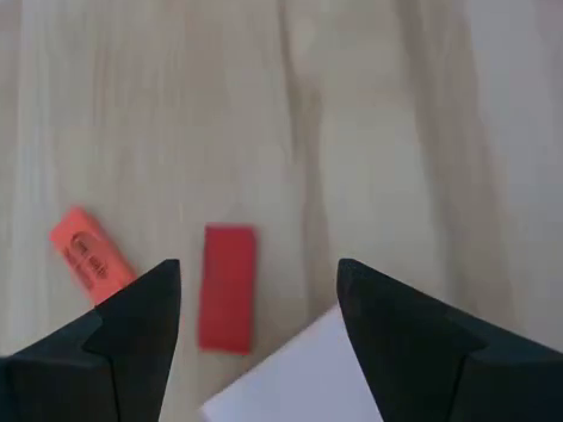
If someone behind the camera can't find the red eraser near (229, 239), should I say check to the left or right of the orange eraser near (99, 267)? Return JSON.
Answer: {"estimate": "right"}
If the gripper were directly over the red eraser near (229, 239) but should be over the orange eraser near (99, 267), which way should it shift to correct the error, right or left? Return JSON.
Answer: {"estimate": "left"}
